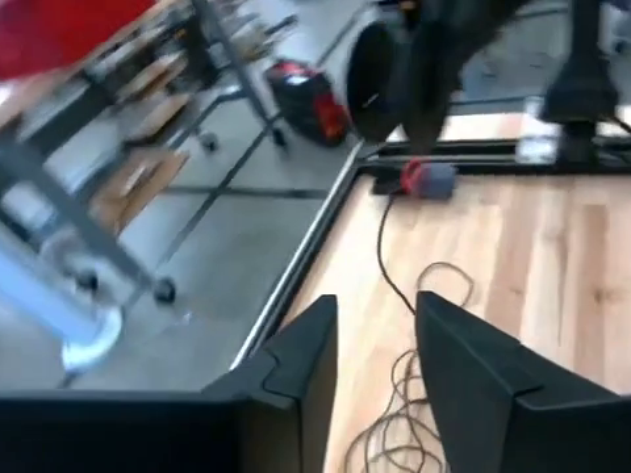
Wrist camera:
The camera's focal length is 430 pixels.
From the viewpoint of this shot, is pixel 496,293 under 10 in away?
no
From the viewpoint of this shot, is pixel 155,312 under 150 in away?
yes
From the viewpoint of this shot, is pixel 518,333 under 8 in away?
no
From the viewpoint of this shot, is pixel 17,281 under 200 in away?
yes
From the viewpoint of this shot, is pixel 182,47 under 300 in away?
yes
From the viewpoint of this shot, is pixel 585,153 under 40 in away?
yes
